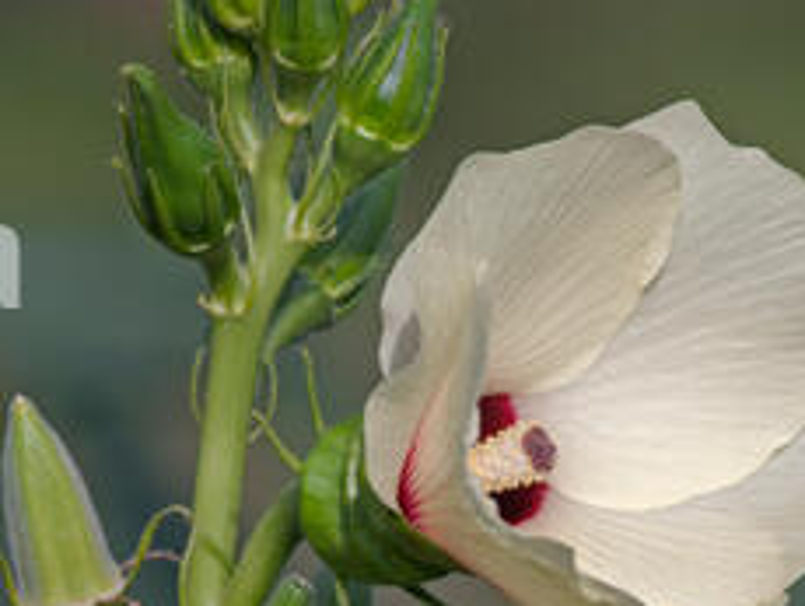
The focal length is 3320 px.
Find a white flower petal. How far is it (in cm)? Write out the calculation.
Location: (708, 338)
Edges: (628, 506), (789, 173)
Size in pixels = √((789 - 628)² + (506 - 173)²) = 370 px
Actual size ≈ 4.9 cm
Distance = focal length × actual size / size in pixels = 3320 × 4.9 / 370 = 44.0 cm
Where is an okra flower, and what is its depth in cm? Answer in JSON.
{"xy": [628, 390], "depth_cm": 44.8}
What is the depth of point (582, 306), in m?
0.43
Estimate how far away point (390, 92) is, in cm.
42.7
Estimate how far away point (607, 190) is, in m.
0.42
